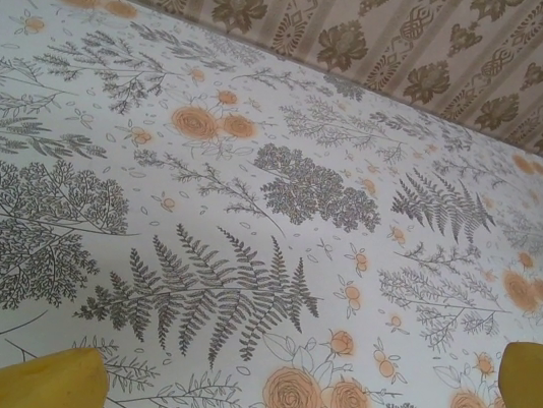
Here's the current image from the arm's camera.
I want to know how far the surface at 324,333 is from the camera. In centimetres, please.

28.0

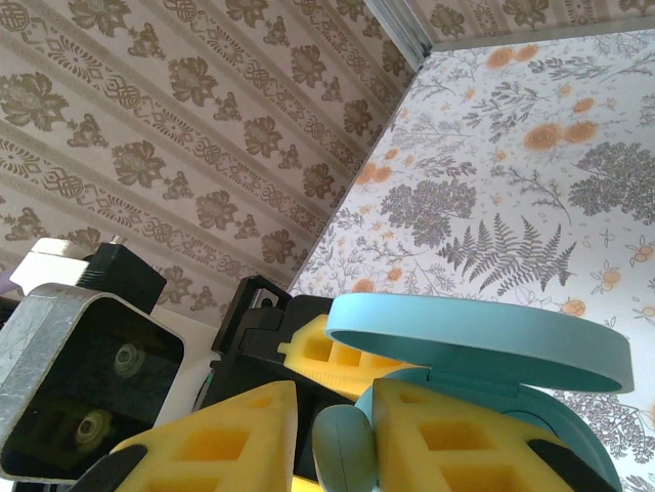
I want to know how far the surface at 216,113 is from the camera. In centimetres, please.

60.3

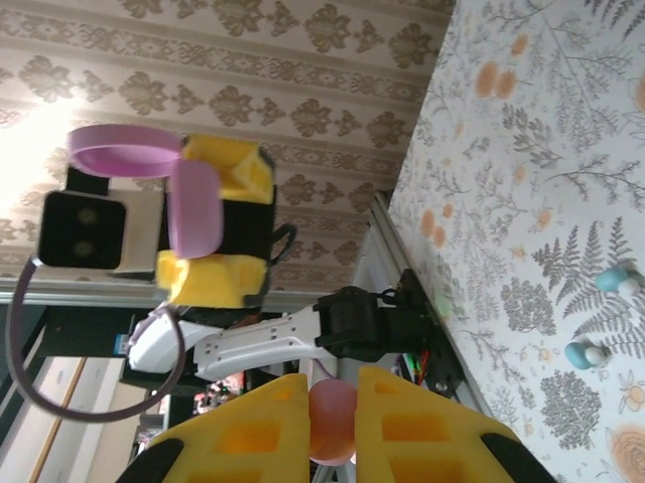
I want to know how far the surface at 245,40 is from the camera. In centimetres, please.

59.4

